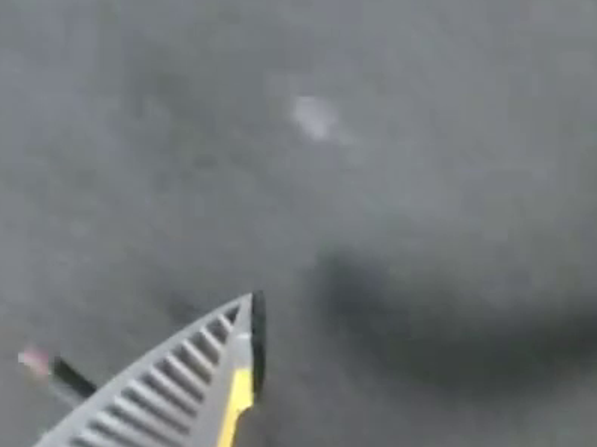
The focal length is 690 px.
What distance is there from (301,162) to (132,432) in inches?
2.24

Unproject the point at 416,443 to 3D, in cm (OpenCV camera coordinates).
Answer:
(2.8, 5.3, 16.6)

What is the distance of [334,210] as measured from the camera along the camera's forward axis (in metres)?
0.13

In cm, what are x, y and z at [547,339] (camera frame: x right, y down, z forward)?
(5.1, 2.4, 14.1)

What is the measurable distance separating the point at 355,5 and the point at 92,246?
78 millimetres

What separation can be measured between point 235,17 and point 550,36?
50 mm

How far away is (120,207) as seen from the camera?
0.464 ft

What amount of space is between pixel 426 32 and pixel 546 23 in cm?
1.8

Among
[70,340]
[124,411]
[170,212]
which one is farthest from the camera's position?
[70,340]

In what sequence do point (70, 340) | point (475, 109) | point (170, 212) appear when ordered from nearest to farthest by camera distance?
point (475, 109) → point (170, 212) → point (70, 340)

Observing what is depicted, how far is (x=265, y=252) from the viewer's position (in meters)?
0.14

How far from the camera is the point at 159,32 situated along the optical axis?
11.7cm

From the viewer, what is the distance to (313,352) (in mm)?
154

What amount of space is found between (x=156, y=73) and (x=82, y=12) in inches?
0.63

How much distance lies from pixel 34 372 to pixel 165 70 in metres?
0.10

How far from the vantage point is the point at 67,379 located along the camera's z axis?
0.18m

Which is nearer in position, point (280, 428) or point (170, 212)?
point (170, 212)

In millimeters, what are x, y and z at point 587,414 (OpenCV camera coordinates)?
(63, 42, 151)

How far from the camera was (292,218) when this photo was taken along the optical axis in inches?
5.29

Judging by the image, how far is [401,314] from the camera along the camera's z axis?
14.4 centimetres

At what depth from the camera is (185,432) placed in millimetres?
93

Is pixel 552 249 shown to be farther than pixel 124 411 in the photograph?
Yes

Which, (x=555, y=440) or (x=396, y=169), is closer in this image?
(x=396, y=169)
